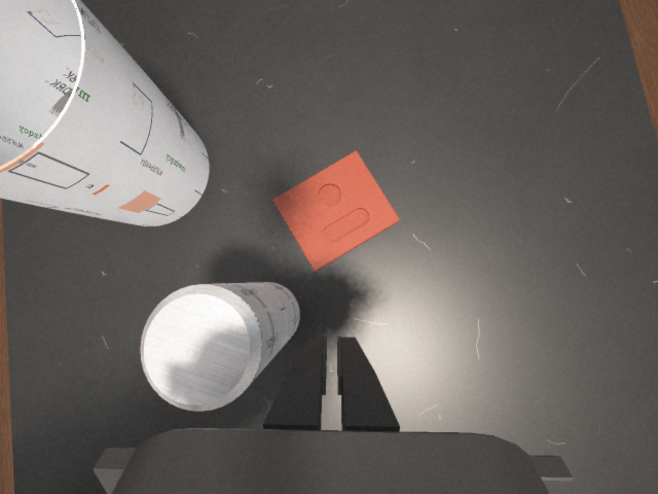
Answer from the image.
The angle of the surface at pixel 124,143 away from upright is 1°.
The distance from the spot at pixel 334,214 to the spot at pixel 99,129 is 0.16 m.
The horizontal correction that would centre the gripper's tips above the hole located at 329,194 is 0.10 m.
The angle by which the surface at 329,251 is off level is 0°.
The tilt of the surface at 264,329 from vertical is 1°.
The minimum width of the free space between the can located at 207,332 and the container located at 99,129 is 0.08 m.
